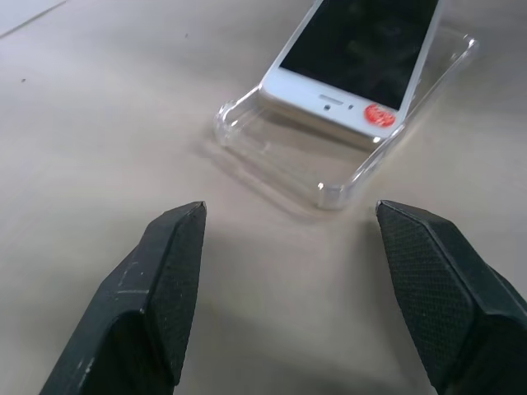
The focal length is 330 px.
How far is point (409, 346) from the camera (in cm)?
7.8
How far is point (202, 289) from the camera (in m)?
0.09
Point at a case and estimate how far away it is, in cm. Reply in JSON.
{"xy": [314, 166], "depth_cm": 11.7}
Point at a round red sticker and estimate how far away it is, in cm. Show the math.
Pixel: (375, 114)
Opposite edges: (365, 109), (392, 124)
Apparent size = sqrt((392 - 365)^2 + (124 - 109)^2) = 31 px
Physical size ≈ 1.0 cm
Depth = focal length * physical size / apparent size = 330 * 1.0 / 31 = 10.6 cm
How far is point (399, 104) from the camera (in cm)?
11.1
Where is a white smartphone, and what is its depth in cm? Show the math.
Pixel: (348, 69)
Opposite edges: (299, 27), (419, 76)
Apparent size = sqrt((419 - 299)^2 + (76 - 27)^2) = 130 px
Physical size ≈ 5.2 cm
Depth = focal length * physical size / apparent size = 330 * 5.2 / 130 = 13.2 cm
